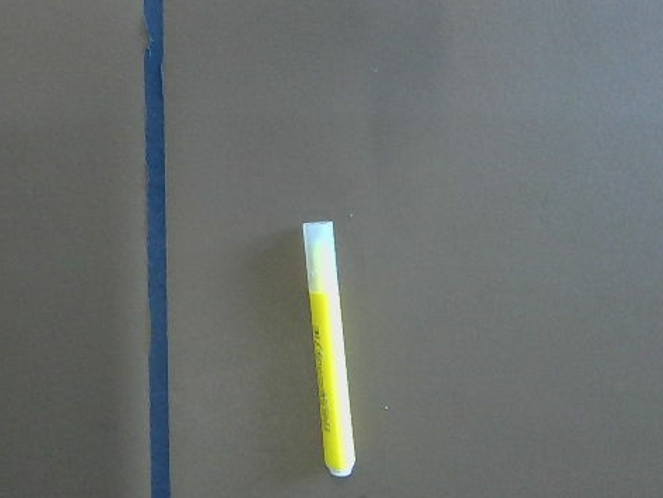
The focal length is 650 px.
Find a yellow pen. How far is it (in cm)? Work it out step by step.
Position in the image: (318, 233)
Edge pixels: (316, 222), (341, 476)
Span in the image = √((341 − 316)² + (476 − 222)²) = 255 px
True span ≈ 13.6 cm
Distance from the camera = focal length × true span / span in the image = 650 × 13.6 / 255 = 34.7 cm
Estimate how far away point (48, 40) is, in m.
0.341
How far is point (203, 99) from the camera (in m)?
0.343
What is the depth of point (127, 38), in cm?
34.1
